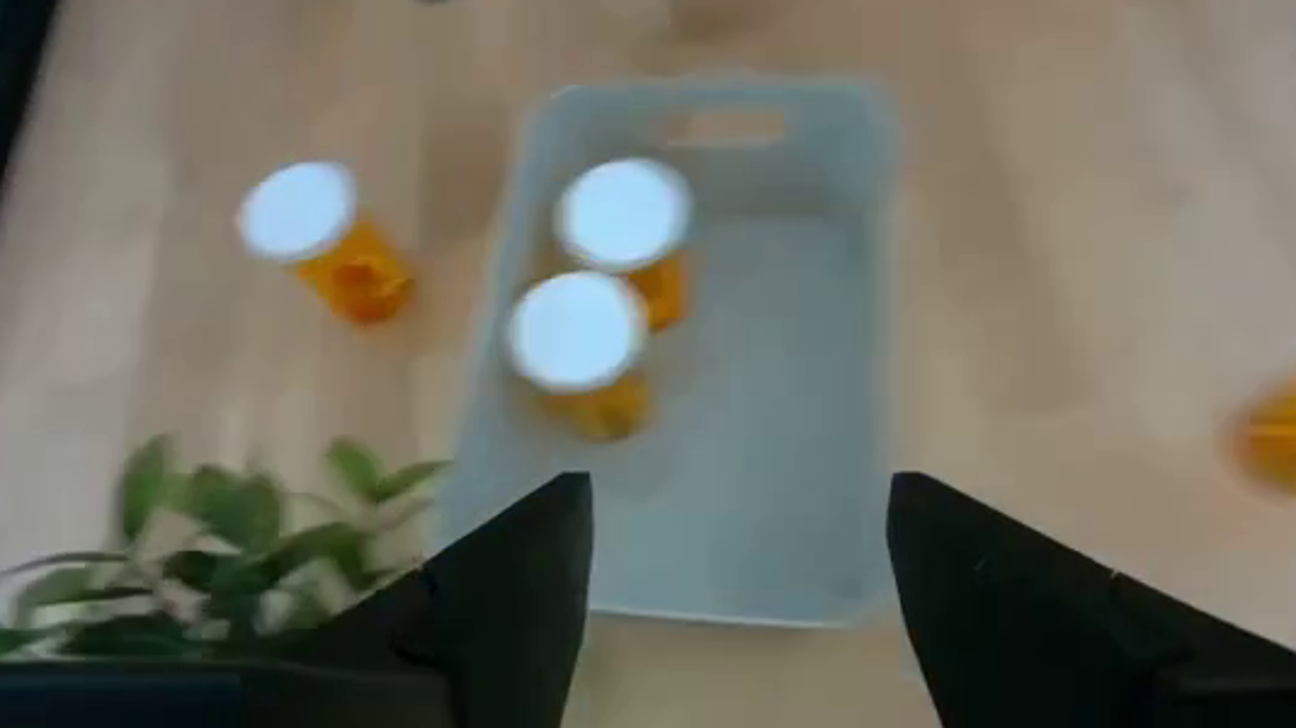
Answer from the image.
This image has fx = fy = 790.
Would a computed width ratio of the round white cap @ [297, 207] over the pale grey basket @ [741, 491] below one be a mistake?
no
If claim one is that the round white cap @ [297, 207] is narrower than the pale grey basket @ [741, 491] and claim two is that the round white cap @ [297, 207] is wider than the pale grey basket @ [741, 491], which is accurate, claim two or claim one?
claim one
If a hand at the photo's centre retreats from the round white cap @ [297, 207], does it go left or right?
right
If the robot was trying to centre the round white cap @ [297, 207], did its aim overshoot to the right?
yes
